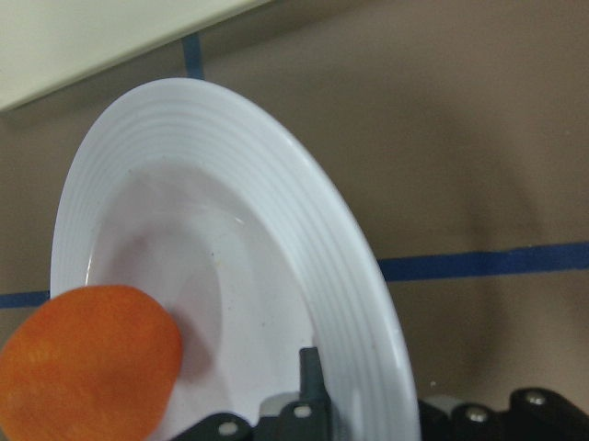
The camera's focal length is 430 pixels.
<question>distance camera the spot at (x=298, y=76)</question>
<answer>approx. 18.4 cm</answer>
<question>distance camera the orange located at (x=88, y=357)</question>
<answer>approx. 16.6 cm</answer>
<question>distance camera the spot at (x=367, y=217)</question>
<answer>approx. 17.8 cm</answer>
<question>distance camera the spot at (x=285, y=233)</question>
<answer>approx. 13.6 cm</answer>
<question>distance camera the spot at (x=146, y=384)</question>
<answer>approx. 18.5 cm</answer>
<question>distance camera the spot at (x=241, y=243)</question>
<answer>approx. 17.8 cm</answer>
